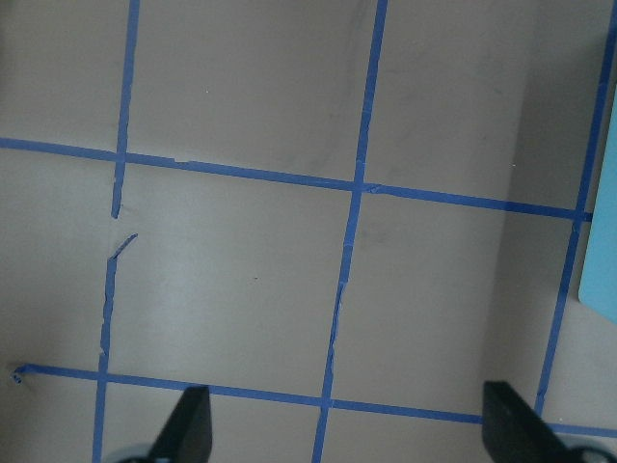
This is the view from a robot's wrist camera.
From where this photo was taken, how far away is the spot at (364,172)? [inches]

About 18.3 inches.

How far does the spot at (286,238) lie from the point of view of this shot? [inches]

About 18.6 inches.

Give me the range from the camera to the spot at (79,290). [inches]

About 18.7 inches.

